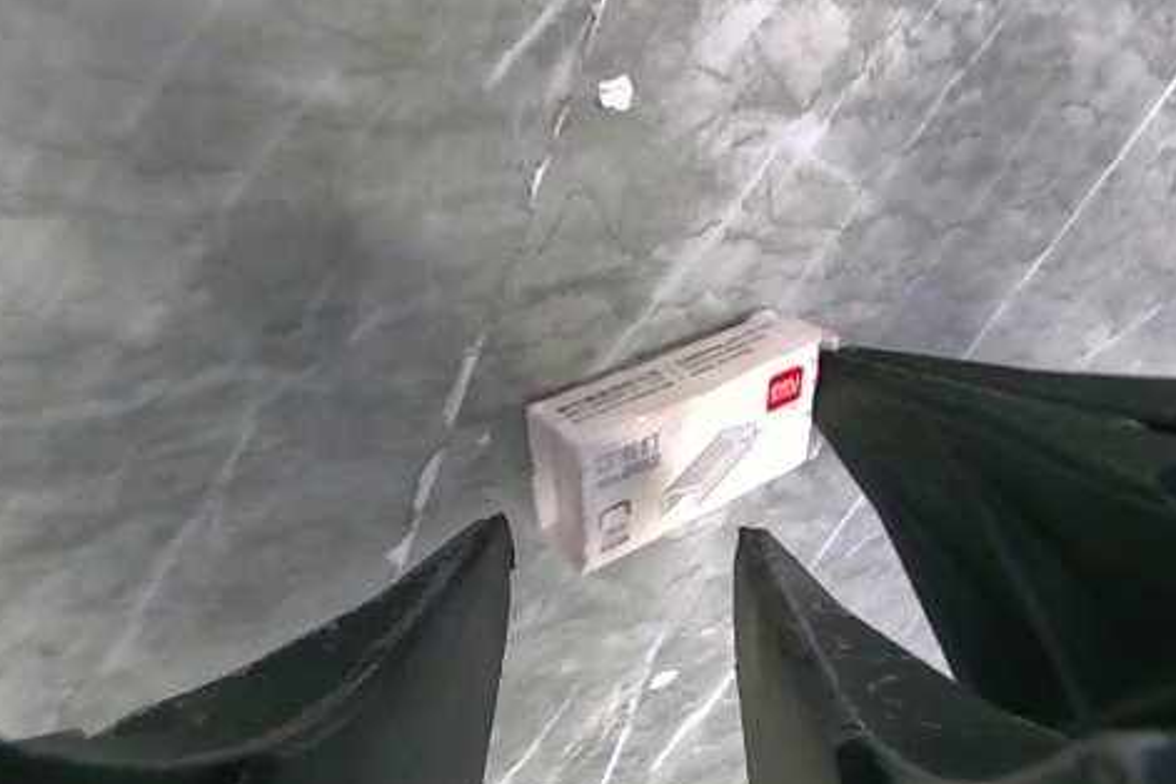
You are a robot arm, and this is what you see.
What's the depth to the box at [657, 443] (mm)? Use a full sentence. The distance from the camera to the box at [657, 443] is 170 millimeters.
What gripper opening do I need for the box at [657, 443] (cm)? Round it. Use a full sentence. A grasp on the box at [657, 443] requires a jaw opening of about 3 centimeters.
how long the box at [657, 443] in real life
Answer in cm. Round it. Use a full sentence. Lengthwise, the box at [657, 443] comes in at around 6 centimeters.
